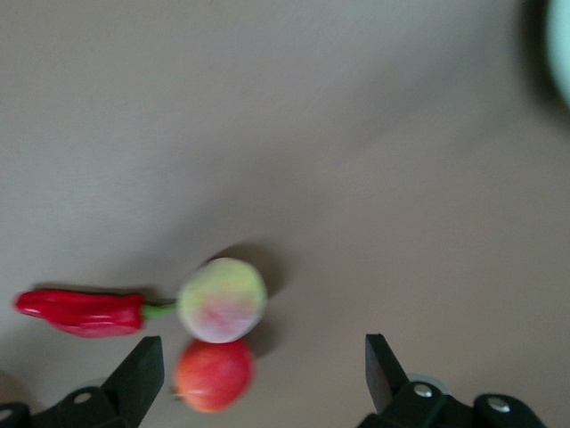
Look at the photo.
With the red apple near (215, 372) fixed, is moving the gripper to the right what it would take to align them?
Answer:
nope
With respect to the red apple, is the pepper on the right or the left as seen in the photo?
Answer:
left
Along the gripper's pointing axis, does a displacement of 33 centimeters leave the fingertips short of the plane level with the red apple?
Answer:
nope
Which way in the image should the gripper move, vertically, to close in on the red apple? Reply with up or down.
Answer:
down
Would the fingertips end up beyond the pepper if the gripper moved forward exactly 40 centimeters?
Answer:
yep
